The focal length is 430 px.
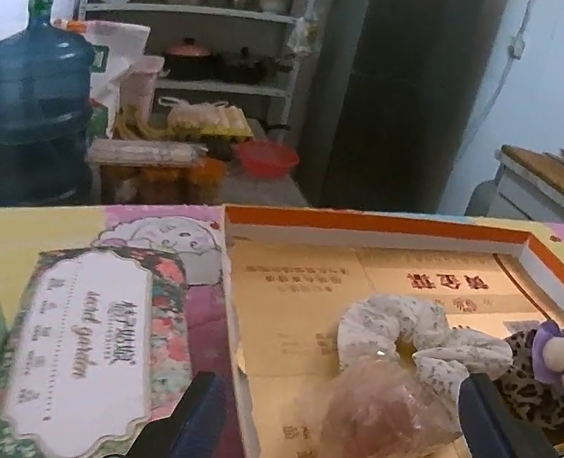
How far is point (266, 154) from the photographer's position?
4.087ft

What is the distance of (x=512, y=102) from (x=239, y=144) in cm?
133.7

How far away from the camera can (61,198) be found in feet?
2.92

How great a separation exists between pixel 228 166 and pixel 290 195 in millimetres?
225

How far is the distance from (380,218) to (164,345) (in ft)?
0.76

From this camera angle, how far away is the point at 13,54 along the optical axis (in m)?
0.71

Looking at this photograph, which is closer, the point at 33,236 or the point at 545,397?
the point at 545,397

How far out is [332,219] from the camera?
0.34 metres

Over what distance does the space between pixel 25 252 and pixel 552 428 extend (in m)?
0.38

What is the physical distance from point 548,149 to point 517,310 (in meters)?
1.64

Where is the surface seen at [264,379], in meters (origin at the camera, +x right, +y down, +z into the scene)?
(-0.011, 0.080, 0.222)

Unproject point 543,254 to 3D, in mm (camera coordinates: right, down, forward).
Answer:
(249, 21, 362)

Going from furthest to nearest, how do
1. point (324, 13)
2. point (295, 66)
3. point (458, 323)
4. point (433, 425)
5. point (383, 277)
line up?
point (324, 13)
point (295, 66)
point (383, 277)
point (458, 323)
point (433, 425)

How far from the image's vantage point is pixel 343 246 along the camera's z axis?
35.2 cm

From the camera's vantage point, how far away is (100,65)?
44.22 inches

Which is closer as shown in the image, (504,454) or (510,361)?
(504,454)

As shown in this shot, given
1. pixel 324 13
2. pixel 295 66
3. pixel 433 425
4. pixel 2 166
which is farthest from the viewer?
pixel 324 13

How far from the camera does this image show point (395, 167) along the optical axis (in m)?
2.10

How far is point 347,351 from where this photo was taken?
0.22 m

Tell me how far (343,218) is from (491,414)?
0.869 ft

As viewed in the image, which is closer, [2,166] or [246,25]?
[2,166]

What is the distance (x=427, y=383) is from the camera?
0.636ft

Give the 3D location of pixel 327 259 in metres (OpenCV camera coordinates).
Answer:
(0.035, 0.024, 0.337)
